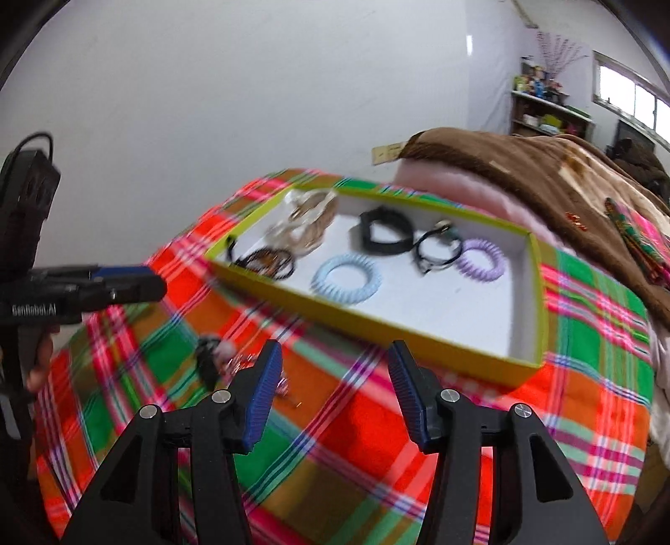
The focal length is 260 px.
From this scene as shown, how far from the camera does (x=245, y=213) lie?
12.76 inches

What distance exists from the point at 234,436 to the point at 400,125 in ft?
4.441

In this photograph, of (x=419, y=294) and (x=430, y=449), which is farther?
(x=419, y=294)

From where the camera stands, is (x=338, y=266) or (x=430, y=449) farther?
(x=338, y=266)

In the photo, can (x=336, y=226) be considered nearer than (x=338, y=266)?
No

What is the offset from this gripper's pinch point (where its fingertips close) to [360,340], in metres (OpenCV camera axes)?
(0.019, 0.004, 0.047)

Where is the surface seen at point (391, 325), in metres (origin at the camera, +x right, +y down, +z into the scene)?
(0.034, 0.025, 0.145)

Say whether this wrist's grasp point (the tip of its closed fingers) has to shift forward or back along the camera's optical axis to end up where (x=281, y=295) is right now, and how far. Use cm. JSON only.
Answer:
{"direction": "forward", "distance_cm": 5.8}

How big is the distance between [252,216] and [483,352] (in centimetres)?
24.6

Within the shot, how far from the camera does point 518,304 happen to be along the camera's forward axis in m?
0.173

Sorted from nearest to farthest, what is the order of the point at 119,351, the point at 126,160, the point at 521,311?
1. the point at 521,311
2. the point at 119,351
3. the point at 126,160

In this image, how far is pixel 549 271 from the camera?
0.195 metres

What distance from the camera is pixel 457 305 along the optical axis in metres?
0.185

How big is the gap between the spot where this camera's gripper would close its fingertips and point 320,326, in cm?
6.1

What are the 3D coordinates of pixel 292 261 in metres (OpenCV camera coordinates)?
(-0.037, -0.019, 0.238)

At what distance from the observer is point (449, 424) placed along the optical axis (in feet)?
0.206

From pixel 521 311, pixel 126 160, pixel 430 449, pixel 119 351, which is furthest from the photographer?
pixel 126 160

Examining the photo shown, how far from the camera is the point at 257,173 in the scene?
899 millimetres

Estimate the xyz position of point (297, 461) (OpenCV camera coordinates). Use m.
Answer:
(-0.020, 0.104, 0.122)

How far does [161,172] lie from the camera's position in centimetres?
69.0

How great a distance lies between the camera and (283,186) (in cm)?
37.2

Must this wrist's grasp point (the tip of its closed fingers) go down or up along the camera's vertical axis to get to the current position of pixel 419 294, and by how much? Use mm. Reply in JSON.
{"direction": "up", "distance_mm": 26}

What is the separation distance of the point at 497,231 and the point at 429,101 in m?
1.283

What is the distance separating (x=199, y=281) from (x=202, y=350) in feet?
0.318

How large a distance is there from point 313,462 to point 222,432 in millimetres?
88

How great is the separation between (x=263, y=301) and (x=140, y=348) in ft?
0.442

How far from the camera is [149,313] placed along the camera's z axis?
0.217 m
